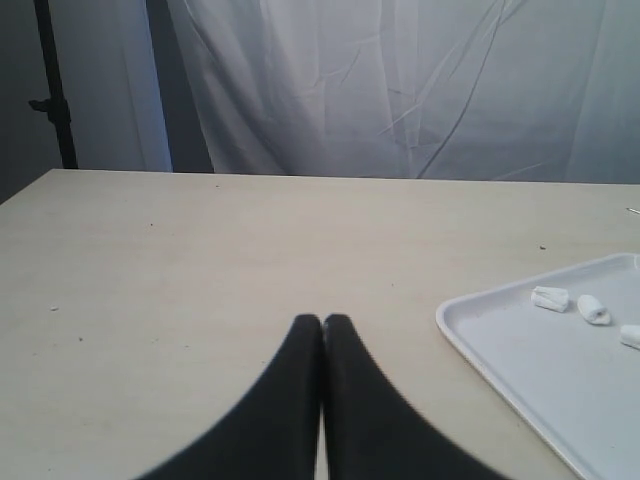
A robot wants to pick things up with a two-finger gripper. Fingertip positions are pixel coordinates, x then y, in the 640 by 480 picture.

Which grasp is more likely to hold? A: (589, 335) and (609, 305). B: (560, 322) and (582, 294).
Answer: A

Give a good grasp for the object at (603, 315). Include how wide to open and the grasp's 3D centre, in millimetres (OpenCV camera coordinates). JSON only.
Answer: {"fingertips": [[571, 329], [620, 308]], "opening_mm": 61, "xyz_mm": [233, 84, 417]}

